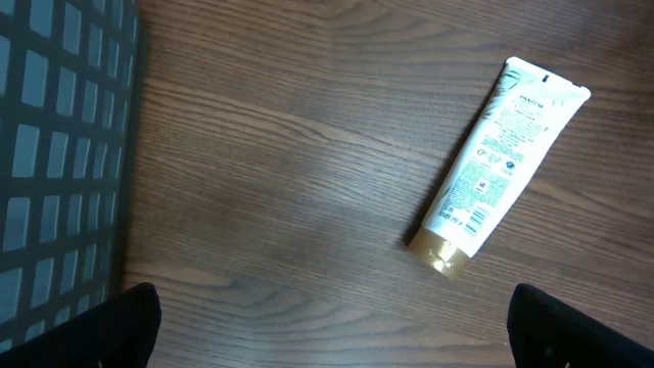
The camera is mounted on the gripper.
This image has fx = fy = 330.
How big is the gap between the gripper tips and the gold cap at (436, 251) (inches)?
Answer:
7.8 in.
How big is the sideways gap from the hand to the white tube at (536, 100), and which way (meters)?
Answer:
Right: 0.183 m.
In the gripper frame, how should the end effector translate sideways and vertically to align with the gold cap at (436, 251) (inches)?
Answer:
Right: 3.5 in; down: 3.7 in.
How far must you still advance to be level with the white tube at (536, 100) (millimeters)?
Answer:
221 mm.
